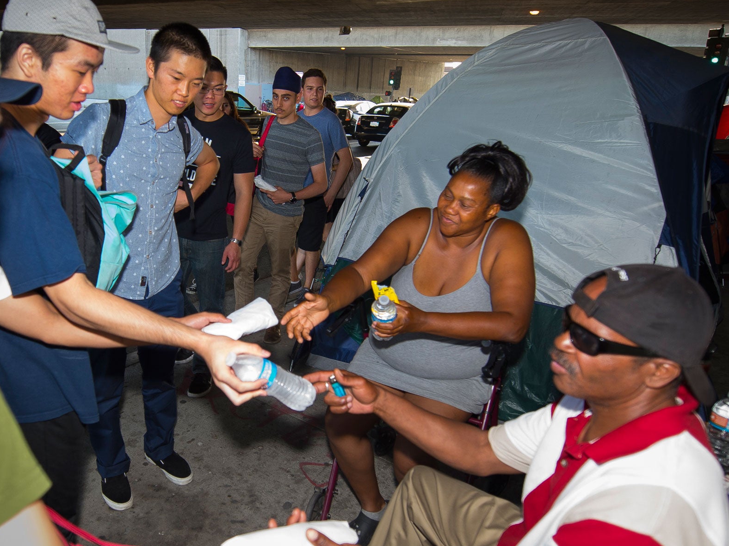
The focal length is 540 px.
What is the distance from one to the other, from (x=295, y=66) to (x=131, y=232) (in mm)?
29562

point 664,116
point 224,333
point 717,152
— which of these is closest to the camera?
point 224,333

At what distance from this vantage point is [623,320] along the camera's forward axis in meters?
1.35

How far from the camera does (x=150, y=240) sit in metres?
2.42

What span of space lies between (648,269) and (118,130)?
2095 millimetres

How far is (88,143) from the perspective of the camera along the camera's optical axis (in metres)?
2.28

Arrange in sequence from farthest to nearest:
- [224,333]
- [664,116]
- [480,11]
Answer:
[480,11] > [664,116] > [224,333]

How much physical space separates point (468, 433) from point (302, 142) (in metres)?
3.16

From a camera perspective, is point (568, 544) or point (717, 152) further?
point (717, 152)

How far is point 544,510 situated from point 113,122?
7.19 ft

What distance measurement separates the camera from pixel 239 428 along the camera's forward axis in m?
3.31

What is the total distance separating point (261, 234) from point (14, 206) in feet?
9.85

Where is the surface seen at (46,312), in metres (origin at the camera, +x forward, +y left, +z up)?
(1.60, 0.95, -0.12)

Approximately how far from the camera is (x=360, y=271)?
7.98 feet

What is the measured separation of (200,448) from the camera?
3115 mm

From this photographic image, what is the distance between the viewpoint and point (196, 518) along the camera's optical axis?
2.60 meters

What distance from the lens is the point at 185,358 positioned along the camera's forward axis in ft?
13.3

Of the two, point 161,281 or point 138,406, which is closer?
point 161,281

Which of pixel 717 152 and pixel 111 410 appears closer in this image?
pixel 111 410

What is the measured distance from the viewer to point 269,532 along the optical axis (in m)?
1.33

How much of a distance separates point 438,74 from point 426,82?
2.34 m

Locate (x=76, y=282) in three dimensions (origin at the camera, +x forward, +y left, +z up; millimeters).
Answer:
(1541, 826, -27)

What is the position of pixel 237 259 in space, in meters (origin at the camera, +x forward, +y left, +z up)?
(3.86, 0.90, 0.09)
